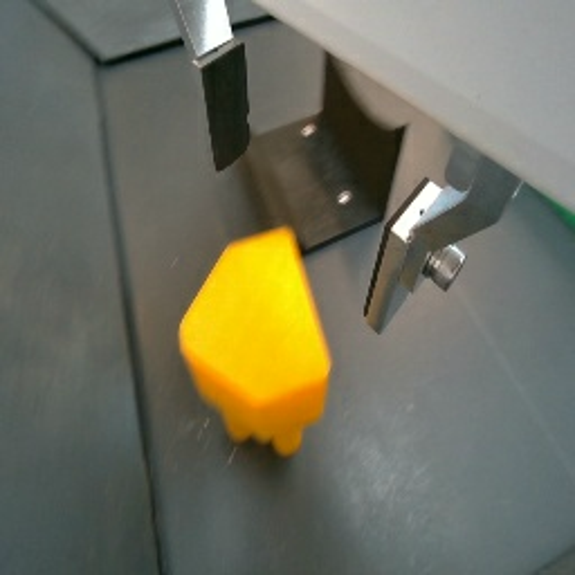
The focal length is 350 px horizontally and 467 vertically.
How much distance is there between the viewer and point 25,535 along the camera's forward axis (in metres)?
0.162

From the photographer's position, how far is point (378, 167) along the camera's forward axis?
285 millimetres

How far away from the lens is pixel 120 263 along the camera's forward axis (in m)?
0.297

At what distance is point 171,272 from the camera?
29.1 centimetres

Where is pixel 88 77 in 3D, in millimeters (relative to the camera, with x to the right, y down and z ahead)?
(-218, -178, 393)

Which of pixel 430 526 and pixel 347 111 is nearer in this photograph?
pixel 430 526

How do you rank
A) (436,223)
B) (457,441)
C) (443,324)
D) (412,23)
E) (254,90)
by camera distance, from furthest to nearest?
(254,90) → (443,324) → (457,441) → (436,223) → (412,23)

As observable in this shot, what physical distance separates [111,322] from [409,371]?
215 millimetres

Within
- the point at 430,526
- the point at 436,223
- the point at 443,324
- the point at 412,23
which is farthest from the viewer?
the point at 443,324

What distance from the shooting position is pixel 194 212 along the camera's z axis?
319mm

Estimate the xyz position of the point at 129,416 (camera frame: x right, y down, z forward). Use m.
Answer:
(-0.098, 0.062, 0.224)

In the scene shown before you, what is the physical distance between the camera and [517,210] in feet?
1.024

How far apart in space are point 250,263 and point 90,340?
13.5cm

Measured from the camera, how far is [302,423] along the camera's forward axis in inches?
6.85

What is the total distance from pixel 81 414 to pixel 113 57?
1.158 ft

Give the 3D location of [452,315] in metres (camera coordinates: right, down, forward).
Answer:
(0.132, 0.016, 0.268)

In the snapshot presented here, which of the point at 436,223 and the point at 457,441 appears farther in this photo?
the point at 457,441

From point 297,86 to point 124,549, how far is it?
1.192 ft

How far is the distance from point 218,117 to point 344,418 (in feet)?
0.534

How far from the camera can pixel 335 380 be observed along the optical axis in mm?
248

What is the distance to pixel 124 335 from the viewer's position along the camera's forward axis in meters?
0.253

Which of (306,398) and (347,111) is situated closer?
(306,398)

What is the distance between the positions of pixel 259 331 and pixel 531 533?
0.190 m
